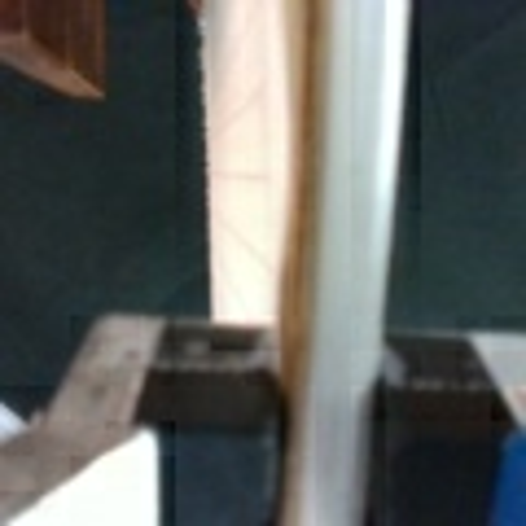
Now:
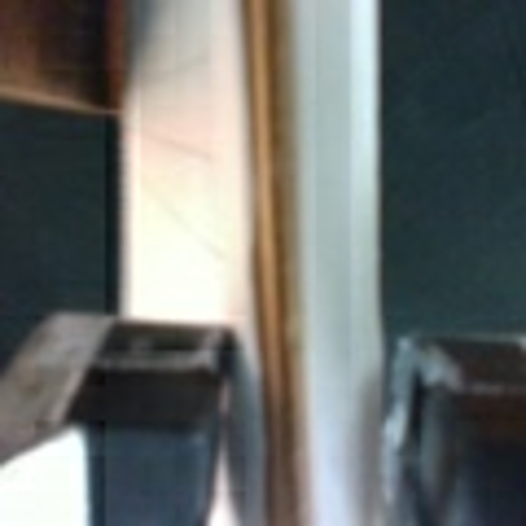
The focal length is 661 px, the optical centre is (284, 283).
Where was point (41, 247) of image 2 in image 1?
[6, 235]
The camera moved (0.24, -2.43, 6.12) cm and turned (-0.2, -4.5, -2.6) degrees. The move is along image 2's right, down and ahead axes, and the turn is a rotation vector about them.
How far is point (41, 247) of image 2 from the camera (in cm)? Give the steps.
Same point in image 1: (6, 235)
Lens distortion: small
Without the rotation = (6, 235) rotated by (0.2, 4.5, 2.6) degrees = (68, 223)
Parallax in x = 68 − 41 = 27 px
Pixels from centre = 68 − 284 = -216 px
Depth = (focal length × move right − pixels from centre × move ahead) / parallax = (661 × 0.24 − (-216) × 6.12) / 27 = (158.64 − (-1321.92)) / 27 = 1480.56 / 27 = 54.8 cm
